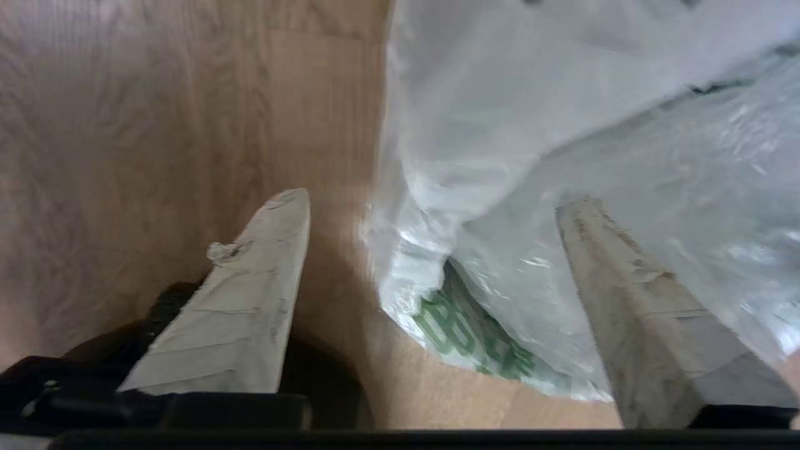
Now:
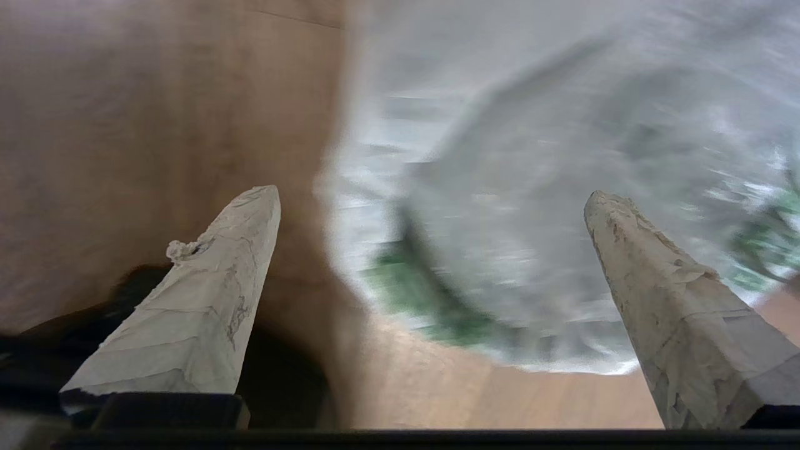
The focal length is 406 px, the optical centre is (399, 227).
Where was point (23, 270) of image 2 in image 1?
[65, 291]
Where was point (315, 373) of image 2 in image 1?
[348, 379]
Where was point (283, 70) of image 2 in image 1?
[301, 84]
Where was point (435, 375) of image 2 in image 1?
[467, 377]
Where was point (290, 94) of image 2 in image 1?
[310, 108]
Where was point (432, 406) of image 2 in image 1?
[466, 407]
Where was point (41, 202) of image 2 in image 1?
[77, 226]
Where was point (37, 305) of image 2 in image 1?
[80, 323]
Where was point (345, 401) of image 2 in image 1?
[379, 404]
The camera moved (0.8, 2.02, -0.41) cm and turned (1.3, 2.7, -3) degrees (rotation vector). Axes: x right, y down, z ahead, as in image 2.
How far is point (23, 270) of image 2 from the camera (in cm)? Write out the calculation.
Match in image 1: (65, 291)
Lens distortion: small
Corrected for the turn = (65, 291) rotated by (-1.3, -2.7, 3) degrees = (27, 284)
Parallax in y = 284 - 270 = 14 px
Pixels from centre = 284 - 227 = 57 px
Depth = (focal length × move down - pixels from centre × move ahead) / parallax = (406 × 2.02 - 57 × (-0.41)) / 14 = (820.12 - (-23.37)) / 14 = 843.49 / 14 = 60.2 cm
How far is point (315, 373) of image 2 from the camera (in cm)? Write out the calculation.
Match in image 1: (348, 379)
Lens distortion: small
Corrected for the turn = (348, 379) rotated by (-1.3, -2.7, 3) degrees = (320, 387)
Parallax in y = 387 - 373 = 14 px
Pixels from centre = 387 - 227 = 160 px
Depth = (focal length × move down - pixels from centre × move ahead) / parallax = (406 × 2.02 - 160 × (-0.41)) / 14 = (820.12 - (-65.6)) / 14 = 885.72 / 14 = 63.3 cm
